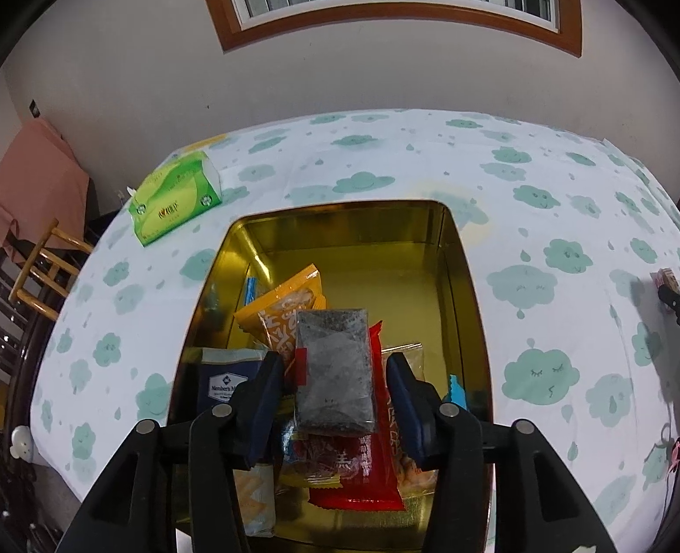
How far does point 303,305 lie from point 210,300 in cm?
7.2

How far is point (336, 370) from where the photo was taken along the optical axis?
0.112m

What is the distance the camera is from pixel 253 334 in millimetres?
172

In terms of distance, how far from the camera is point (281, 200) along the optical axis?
0.987ft

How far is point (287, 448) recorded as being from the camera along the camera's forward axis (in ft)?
0.373

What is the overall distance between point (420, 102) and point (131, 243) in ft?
3.608

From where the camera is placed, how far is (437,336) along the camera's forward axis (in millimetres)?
177

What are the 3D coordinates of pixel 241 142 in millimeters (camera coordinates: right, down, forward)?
(-188, -262, 451)

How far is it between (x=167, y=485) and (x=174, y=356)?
0.182m

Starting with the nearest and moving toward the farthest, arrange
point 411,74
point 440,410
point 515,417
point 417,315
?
1. point 440,410
2. point 515,417
3. point 417,315
4. point 411,74

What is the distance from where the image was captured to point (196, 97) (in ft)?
3.118

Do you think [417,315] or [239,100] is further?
[239,100]

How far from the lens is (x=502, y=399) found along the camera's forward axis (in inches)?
5.57

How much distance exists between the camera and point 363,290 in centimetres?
20.9

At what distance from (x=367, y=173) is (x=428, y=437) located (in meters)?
0.296

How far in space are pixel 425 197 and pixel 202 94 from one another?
4.198 ft

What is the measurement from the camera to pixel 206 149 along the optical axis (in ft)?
1.574

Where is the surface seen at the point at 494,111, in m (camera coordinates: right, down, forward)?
(0.660, -0.710, 0.848)

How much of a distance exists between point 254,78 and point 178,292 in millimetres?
1111

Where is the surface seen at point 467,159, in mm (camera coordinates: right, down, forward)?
(168, -156, 303)

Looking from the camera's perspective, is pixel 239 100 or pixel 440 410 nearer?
pixel 440 410

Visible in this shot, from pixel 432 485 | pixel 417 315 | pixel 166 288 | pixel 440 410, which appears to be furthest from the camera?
pixel 166 288

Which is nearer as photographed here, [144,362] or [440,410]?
[440,410]
